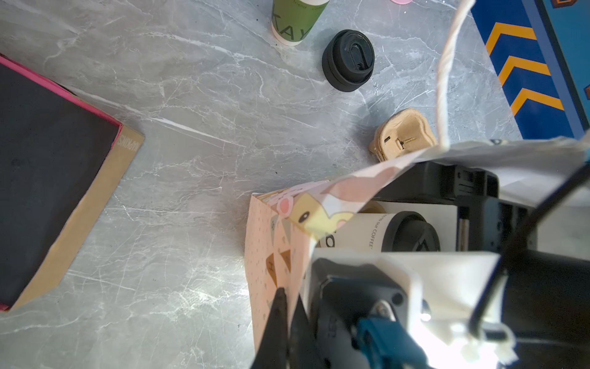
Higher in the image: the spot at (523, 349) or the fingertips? In the image, the fingertips appear higher than the spot at (523, 349).
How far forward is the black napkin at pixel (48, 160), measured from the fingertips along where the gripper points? 150mm forward.
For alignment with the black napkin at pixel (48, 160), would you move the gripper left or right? Left, I think.
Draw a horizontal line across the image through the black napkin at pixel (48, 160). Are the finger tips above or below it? The finger tips appear below the black napkin at pixel (48, 160) in the image.
